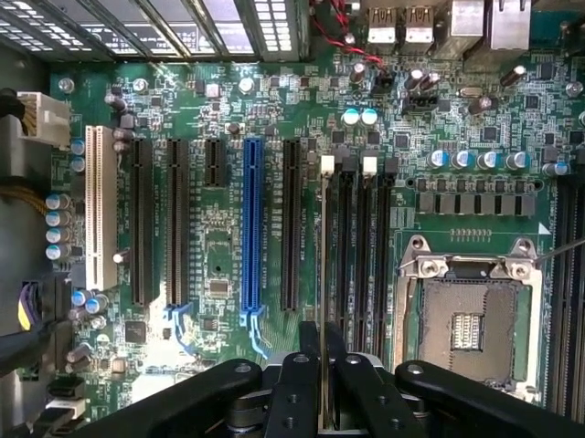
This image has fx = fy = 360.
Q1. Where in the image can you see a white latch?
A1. (x=327, y=166)

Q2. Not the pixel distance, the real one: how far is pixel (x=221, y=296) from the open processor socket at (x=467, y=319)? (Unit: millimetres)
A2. They're about 133 mm apart.

